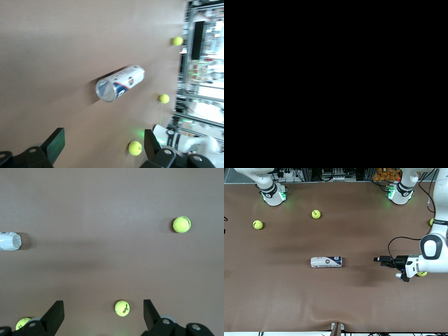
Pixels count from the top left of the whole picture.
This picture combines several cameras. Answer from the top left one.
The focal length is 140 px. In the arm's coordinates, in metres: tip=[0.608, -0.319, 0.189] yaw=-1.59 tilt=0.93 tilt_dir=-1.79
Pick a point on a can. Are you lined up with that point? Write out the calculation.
Can: at (120, 83)
Going straight down, the gripper lands at: (33, 103)
Error right in the picture ≈ 0.229 m
Error up in the picture ≈ 0.004 m
Picture right, in the arm's axes = (cos(yaw), sin(yaw)) = (cos(-1.59), sin(-1.59)) = (-0.019, -1.000)
Picture up, in the arm's axes = (-sin(yaw), cos(yaw)) = (1.000, -0.019)
Move = error right × picture right + error up × picture up = 0.229 × (-0.019, -1.000) + 0.004 × (1.000, -0.019) = (0.000, -0.229) m
New position = tip + move = (0.608, -0.319) + (0.000, -0.229) = (0.608, -0.548) m
Distance to move = √(0.000² + (-0.229)²) = 0.229 m
Lined up (within 0.02 m)? 0.229 ≥ 0.02, so no
